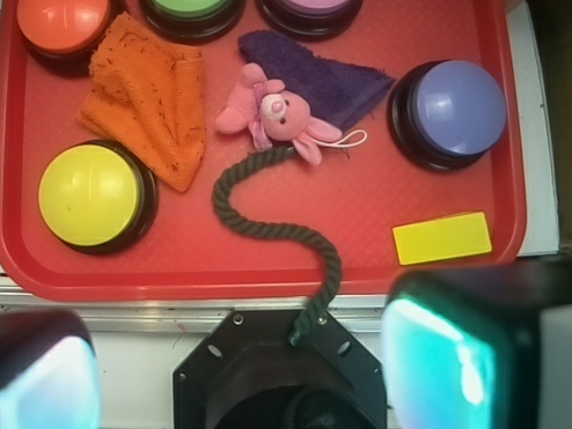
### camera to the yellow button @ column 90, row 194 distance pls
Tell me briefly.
25.9 cm or so.

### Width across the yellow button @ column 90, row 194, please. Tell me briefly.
7.0 cm, roughly.

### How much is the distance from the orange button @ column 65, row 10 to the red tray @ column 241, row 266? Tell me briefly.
My estimate is 23.1 cm.

